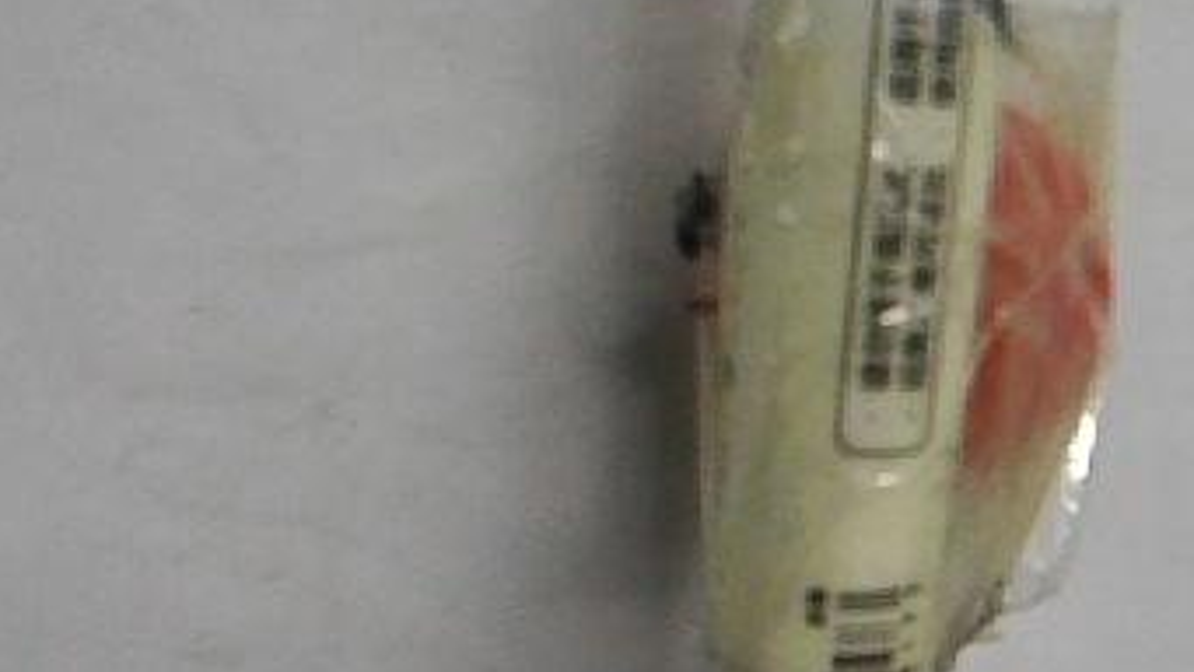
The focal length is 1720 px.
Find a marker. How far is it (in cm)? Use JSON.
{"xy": [856, 194], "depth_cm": 9.8}
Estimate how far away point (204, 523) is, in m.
0.132
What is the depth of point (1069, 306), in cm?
11.9
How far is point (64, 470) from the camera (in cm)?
12.8
